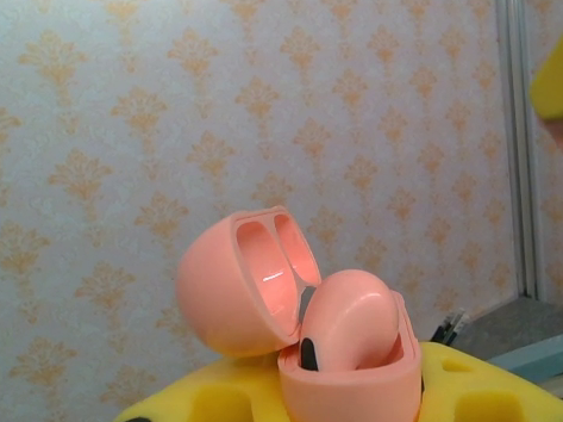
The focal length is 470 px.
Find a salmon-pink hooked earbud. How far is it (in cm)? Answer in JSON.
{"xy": [349, 328], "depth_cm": 7.1}
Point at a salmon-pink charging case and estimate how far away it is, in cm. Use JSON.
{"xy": [243, 277], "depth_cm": 6.3}
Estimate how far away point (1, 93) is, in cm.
45.4
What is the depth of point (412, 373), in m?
0.064
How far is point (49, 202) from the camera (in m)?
0.482
